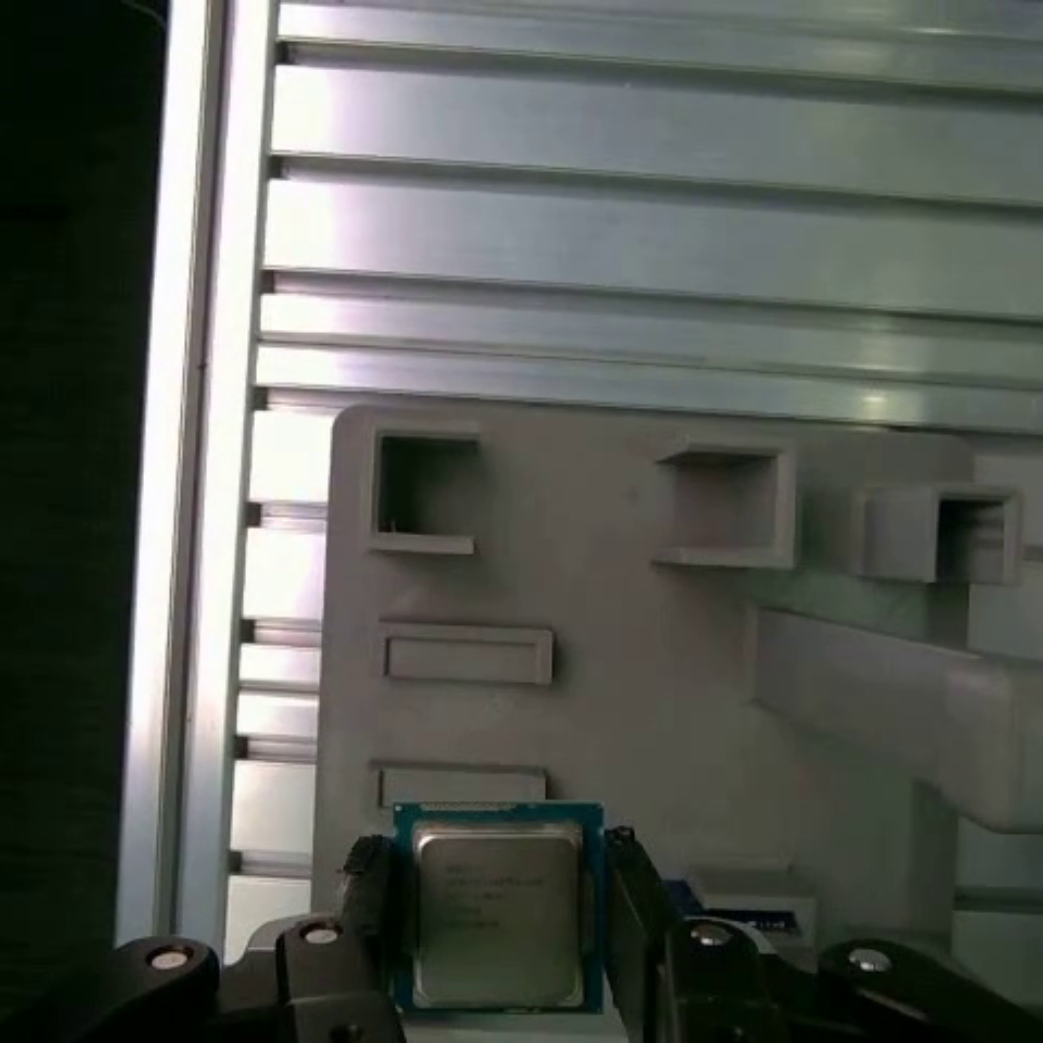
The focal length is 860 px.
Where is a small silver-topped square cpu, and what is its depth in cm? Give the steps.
Location: (498, 896)
Endpoints: (418, 914), (579, 914)
Apparent size = 579 - 418 = 161 px
Actual size ≈ 2.8 cm
Distance from the camera = focal length × actual size / apparent size = 860 × 2.8 / 161 = 15.0 cm
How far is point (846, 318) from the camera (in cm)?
29.8
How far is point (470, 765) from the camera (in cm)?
28.5
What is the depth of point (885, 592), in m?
0.291
